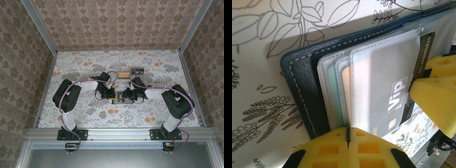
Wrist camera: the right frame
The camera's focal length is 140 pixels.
- the teal tint @ 332,91 / the point at 251,146 distance (millimeters): 47
- the teal tint @ 332,91 distance from lens (millimeters): 69
- depth to the point at 300,81 (millimeters): 62
- 3D distance between the point at 287,82 and the point at 338,65 (millimeters): 24
- range to the point at 251,146 (millimeters): 65
- the point at 287,82 range from camera (millimeters): 61
- camera depth of the point at 338,65 (millimeters): 62
